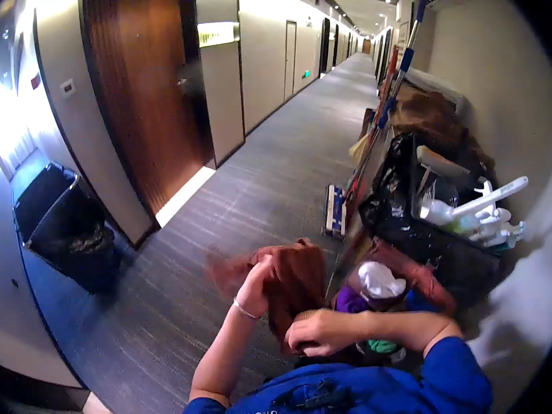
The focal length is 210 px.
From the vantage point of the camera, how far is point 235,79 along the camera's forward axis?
1821 mm

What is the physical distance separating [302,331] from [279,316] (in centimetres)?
6.3

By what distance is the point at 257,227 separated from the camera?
1.66 m

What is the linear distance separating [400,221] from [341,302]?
0.38 metres

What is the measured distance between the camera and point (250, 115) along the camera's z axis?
2.35 m

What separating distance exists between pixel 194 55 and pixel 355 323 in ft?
6.31

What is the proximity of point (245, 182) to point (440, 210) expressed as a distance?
174.2cm

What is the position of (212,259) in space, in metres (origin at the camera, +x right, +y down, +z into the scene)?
(-0.448, 0.377, 1.423)

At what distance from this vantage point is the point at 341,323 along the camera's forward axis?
11.10 inches

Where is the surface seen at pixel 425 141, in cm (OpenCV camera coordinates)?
(42.1, -17.8, 46.3)

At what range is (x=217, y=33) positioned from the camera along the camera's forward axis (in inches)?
51.81

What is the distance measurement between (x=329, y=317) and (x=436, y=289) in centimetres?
42.0

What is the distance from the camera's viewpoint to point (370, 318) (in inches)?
11.28

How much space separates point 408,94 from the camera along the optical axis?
62.9 cm

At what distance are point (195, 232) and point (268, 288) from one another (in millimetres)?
1356

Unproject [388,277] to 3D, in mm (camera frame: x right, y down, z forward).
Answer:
(316, 196, 508)

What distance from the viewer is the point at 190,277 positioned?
4.369ft

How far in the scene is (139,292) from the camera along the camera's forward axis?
1.20m
